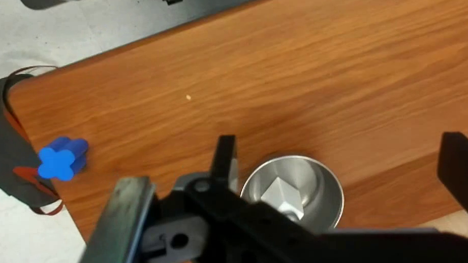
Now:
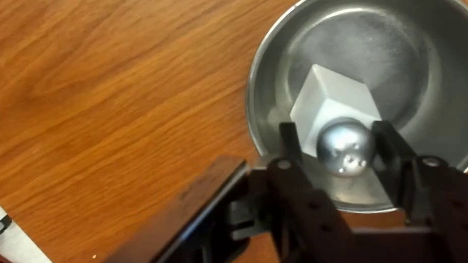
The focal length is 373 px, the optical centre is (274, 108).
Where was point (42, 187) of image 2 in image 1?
hidden
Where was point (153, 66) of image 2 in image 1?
[189, 163]
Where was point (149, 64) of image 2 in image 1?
[188, 162]
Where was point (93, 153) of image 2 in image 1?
hidden
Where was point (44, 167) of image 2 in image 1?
hidden
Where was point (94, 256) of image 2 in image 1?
hidden
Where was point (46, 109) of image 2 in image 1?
[124, 175]
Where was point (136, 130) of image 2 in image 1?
hidden
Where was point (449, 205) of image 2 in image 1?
on the gripper
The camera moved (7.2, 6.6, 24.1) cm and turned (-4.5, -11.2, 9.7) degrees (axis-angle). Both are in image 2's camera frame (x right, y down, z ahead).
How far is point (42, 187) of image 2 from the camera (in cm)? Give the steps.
Match in image 1: hidden, so can't triangulate
Estimated depth ≈ 26.2 cm
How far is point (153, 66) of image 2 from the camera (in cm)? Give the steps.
Match in image 1: (189, 163)
Lens distortion: small
With the camera's turn undone = (189, 163) rotated by (4.5, 11.2, -9.7) degrees = (271, 140)
Parallax in x = 271 − 153 = 118 px
Pixels from centre = 271 − 274 = -3 px
Depth = (focal length × move right − pixels from centre × move ahead) ÷ parallax = (373 × 7.2 − (-3) × 24.1) ÷ 118 = (2685.6 − (-72.3)) ÷ 118 = 2757.9 ÷ 118 = 23.4 cm
